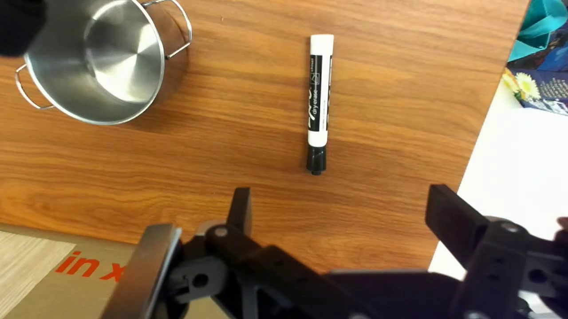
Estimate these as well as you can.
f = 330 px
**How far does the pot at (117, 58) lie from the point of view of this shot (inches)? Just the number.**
11.1

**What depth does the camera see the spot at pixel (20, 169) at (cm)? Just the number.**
32.9

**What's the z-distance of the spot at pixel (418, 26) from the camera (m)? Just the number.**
0.272

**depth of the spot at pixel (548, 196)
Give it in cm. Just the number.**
87.6

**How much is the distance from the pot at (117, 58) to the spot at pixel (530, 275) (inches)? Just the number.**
12.4

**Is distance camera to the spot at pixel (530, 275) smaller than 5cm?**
no

